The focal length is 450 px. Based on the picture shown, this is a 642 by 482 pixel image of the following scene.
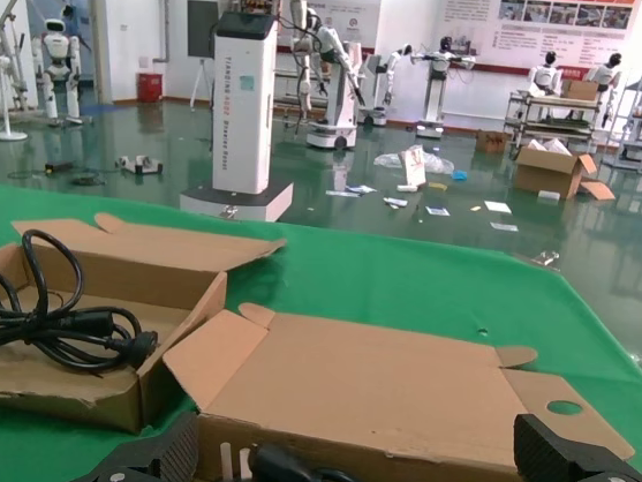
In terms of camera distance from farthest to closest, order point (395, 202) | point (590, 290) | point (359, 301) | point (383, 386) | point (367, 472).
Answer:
point (395, 202), point (590, 290), point (359, 301), point (383, 386), point (367, 472)

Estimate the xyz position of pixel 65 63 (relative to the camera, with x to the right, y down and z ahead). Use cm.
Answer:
(-300.5, -207.8, 523.2)

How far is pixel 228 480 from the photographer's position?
27.6 cm

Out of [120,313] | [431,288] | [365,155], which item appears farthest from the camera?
[365,155]

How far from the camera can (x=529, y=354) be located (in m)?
0.468

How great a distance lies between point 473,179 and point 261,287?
4.553 m

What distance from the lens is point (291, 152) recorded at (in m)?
5.167

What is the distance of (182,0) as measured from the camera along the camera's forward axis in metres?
6.621

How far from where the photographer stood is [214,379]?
0.336 m

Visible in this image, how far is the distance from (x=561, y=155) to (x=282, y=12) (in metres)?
3.098

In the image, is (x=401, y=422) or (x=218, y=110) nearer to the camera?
(x=401, y=422)

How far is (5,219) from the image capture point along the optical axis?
27.47 inches

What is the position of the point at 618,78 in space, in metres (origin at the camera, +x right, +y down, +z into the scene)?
(3.825, -2.085, 5.719)

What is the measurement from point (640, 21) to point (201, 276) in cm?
737.6

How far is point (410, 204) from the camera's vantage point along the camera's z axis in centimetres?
370.6

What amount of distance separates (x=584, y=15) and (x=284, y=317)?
23.506 feet

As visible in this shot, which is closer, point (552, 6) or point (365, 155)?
point (365, 155)

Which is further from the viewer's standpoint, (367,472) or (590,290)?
(590,290)

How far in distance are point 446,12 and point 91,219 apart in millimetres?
6777

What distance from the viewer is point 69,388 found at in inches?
14.61

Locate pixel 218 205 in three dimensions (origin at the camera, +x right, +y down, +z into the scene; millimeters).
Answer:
(-552, -190, 2432)

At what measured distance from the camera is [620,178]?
539.5cm

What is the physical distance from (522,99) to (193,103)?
4.694m
